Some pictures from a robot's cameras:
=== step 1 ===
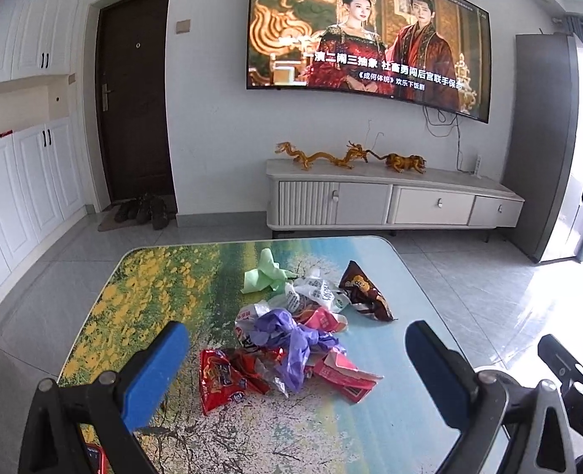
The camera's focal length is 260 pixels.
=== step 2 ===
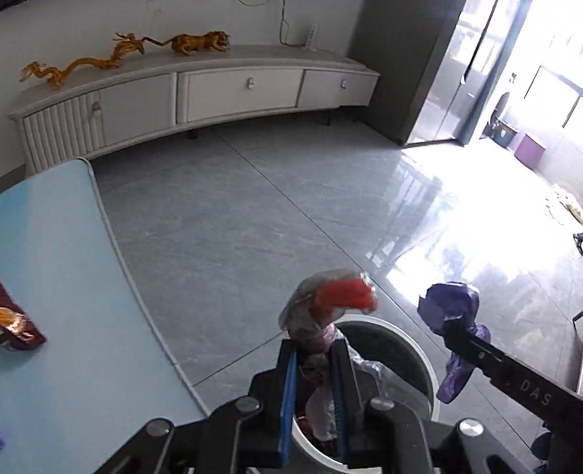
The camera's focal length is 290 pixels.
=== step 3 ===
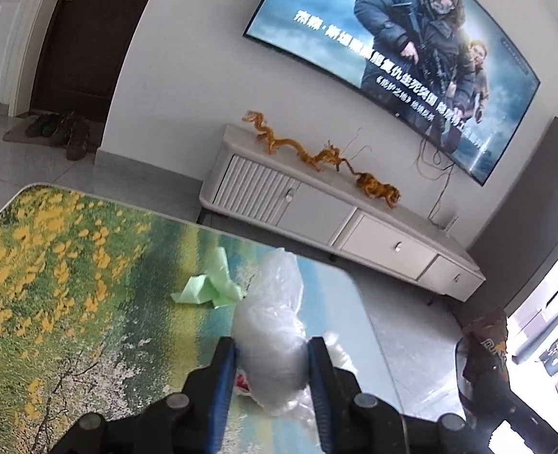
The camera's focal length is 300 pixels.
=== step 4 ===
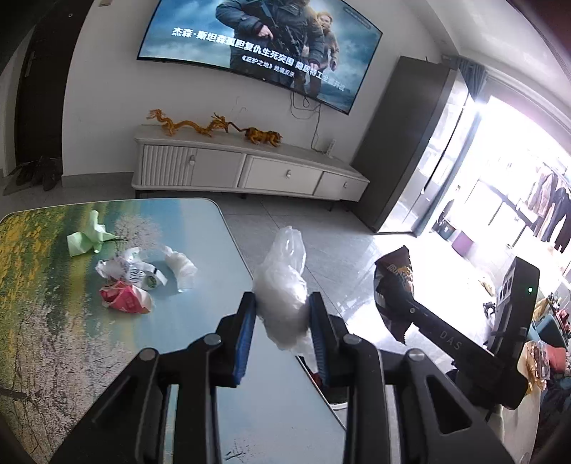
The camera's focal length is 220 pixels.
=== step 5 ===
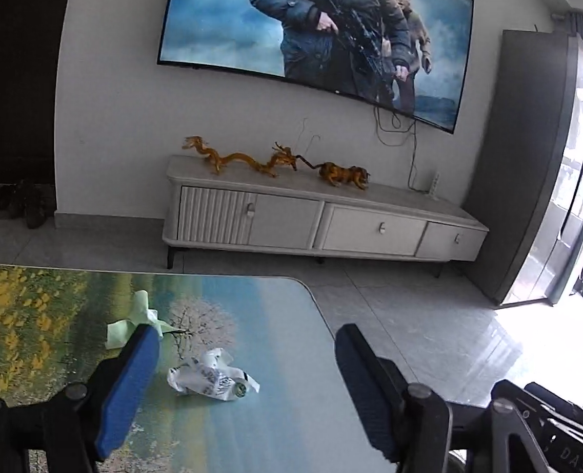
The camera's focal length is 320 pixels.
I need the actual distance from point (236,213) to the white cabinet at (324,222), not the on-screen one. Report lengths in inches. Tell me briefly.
I get 15.1 inches.
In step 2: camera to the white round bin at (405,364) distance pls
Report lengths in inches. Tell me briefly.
I'd say 16.7 inches.
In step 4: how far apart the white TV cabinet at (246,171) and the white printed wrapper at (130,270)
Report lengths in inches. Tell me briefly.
My estimate is 44.3 inches.
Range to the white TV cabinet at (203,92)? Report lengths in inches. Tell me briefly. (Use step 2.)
Roughly 40.7 inches from the viewpoint.
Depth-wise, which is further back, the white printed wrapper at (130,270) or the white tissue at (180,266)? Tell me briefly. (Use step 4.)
The white tissue is deeper.
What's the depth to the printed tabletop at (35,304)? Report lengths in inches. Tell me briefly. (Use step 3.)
Looks like 8.3 inches.
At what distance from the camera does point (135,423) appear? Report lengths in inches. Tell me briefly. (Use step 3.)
I'd say 2.4 inches.
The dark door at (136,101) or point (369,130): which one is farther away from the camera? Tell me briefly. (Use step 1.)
The dark door at (136,101) is the more distant one.
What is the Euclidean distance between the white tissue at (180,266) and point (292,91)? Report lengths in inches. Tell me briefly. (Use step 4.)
55.4 inches
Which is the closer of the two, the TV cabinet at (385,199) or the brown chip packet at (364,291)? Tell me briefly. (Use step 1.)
Looks like the brown chip packet.
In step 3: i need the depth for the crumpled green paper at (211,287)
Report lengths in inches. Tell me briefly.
Maybe 12.3 inches.
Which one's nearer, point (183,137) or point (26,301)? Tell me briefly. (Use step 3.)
Pretty sure it's point (26,301).
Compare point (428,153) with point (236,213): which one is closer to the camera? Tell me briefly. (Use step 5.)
I'd say point (236,213).
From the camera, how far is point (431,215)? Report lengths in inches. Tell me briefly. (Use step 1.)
Approximately 52.9 inches.
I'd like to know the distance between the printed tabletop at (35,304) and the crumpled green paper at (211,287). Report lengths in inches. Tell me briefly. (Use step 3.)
7.7 inches
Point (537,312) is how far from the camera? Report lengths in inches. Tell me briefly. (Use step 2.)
Close to 36.2 inches.
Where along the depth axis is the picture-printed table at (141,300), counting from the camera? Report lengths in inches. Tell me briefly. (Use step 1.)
I'd estimate 14.7 inches.
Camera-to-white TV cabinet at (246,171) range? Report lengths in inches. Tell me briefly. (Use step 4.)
I'd say 49.4 inches.
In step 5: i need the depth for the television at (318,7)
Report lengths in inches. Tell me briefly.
Its depth is about 43.1 inches.
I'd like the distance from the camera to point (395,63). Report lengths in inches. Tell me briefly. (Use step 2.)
Close to 56.7 inches.
